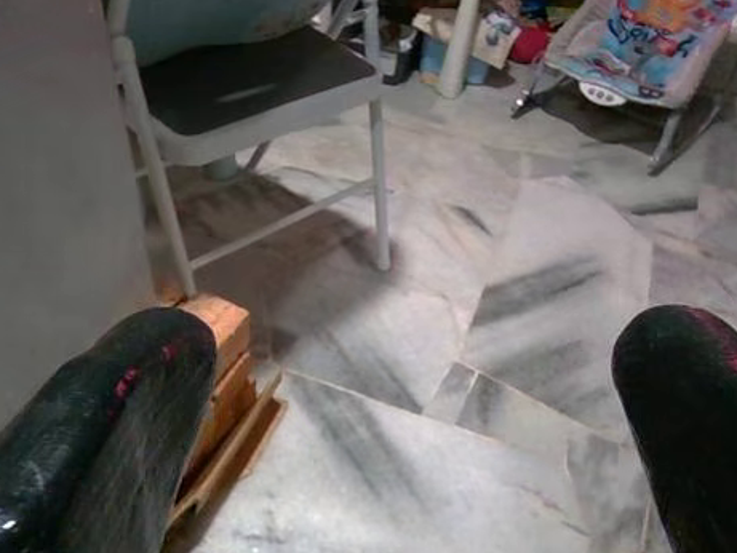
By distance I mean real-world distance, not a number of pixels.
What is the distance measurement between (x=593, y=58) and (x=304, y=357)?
3.705ft

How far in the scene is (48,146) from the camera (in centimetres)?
52.6

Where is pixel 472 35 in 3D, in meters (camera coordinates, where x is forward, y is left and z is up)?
(1.661, -0.265, 0.612)

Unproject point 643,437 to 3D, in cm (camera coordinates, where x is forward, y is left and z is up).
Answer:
(9.4, -4.1, -2.4)

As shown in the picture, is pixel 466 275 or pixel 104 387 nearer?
pixel 104 387

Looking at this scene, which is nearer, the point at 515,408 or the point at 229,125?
the point at 229,125

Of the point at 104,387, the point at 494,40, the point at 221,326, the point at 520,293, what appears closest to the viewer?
the point at 104,387

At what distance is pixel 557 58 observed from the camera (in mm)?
1598

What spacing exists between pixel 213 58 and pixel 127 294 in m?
0.384

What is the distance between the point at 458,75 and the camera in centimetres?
169.1

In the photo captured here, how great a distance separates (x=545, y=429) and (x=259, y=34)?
28.90 inches

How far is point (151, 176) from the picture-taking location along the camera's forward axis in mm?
803

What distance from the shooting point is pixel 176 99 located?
822mm

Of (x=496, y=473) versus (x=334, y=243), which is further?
(x=334, y=243)

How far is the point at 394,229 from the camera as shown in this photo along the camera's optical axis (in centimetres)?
129.6

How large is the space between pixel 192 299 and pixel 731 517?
824 millimetres

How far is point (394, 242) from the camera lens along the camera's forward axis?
1268mm

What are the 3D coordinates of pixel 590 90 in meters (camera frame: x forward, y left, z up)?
(1.559, -0.533, 0.446)

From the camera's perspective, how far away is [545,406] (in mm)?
1022

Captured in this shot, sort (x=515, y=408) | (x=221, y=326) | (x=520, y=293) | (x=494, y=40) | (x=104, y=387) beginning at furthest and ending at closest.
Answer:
1. (x=494, y=40)
2. (x=520, y=293)
3. (x=515, y=408)
4. (x=221, y=326)
5. (x=104, y=387)

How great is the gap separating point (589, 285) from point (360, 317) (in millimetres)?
465

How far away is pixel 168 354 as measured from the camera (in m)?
0.086

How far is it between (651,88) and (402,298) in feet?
2.874
